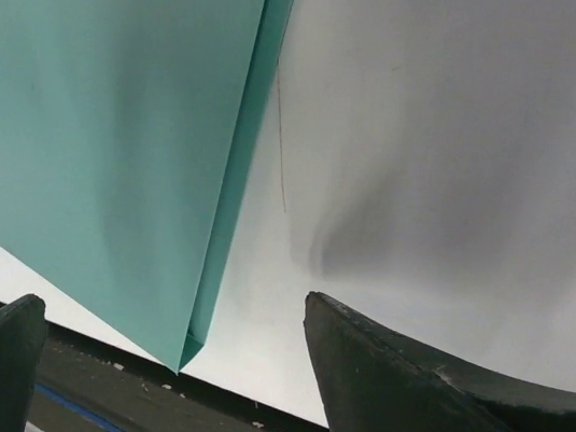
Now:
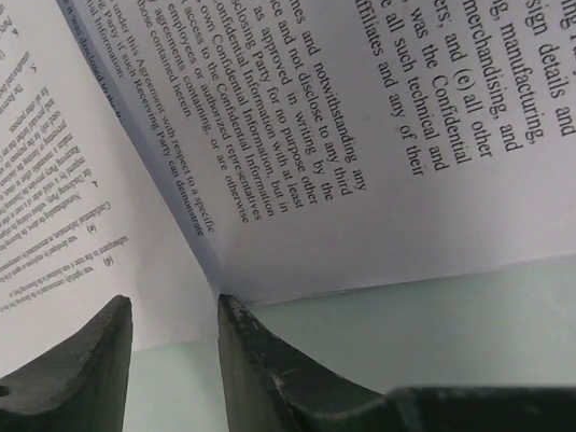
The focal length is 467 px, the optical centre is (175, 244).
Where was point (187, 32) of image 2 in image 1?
out of view
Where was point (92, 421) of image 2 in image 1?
on the gripper
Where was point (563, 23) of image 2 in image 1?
out of view
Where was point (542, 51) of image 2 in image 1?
out of view
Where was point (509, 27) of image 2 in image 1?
out of view
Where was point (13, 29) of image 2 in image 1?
out of view
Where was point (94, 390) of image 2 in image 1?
on the gripper
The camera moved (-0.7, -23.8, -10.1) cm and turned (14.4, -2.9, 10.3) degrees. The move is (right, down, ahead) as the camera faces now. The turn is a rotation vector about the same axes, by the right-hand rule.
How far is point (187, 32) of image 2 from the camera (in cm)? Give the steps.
Match in image 1: out of view, so can't triangulate
Estimated depth ≈ 12.7 cm
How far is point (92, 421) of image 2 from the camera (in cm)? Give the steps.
Match in image 1: it moves with the camera, so can't triangulate
Estimated depth ≈ 7.0 cm
